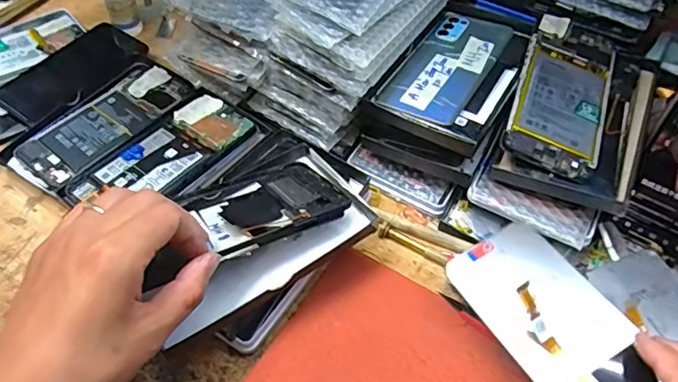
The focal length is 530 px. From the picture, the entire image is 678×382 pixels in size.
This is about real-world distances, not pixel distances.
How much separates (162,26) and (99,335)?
0.467 m

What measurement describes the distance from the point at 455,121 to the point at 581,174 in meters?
0.102

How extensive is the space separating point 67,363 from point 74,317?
0.85 inches

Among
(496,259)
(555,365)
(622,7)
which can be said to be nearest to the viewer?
(555,365)

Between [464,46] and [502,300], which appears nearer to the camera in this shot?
[502,300]

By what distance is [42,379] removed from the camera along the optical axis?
253 mm

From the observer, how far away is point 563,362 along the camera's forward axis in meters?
0.343

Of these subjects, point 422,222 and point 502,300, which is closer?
point 502,300

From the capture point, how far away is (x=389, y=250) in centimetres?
45.4

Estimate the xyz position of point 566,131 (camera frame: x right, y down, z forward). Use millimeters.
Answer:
(180, -47, 426)

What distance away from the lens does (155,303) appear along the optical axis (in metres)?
0.298

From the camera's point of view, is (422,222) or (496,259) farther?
(422,222)

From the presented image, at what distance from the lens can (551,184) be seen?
41.4 centimetres

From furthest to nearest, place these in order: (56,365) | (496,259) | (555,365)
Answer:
(496,259)
(555,365)
(56,365)

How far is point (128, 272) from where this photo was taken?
10.63 inches

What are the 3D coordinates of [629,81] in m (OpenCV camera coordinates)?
(0.257, -0.098, 0.476)

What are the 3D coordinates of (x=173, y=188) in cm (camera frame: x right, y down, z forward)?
(-13.8, -0.3, 43.3)

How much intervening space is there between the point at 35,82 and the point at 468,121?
45.2cm

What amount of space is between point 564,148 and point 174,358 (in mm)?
336

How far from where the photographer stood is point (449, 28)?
507 mm

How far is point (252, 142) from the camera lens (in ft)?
1.557

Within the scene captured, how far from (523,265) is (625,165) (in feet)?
0.394

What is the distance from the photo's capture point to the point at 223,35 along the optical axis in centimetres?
46.2
